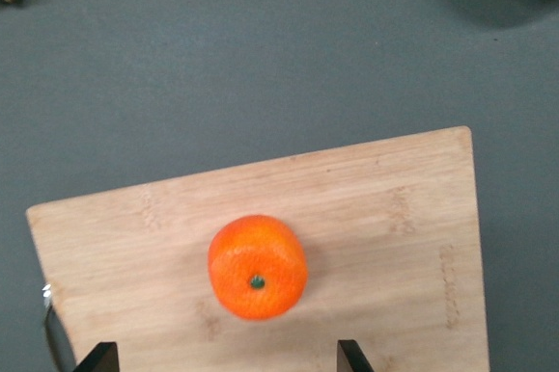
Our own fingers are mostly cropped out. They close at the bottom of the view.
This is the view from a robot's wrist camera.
How big is the sideways gap from the hand to the cutting board located at <381, 212>, and which way? Measure in inches.

Right by 4.1 inches.

Fingertips: closer than 5.3 inches to the orange? Yes or no?

Yes.

Report the depth value at the cutting board located at <381, 212>. Measure in inches.

Approx. 10.8 inches.

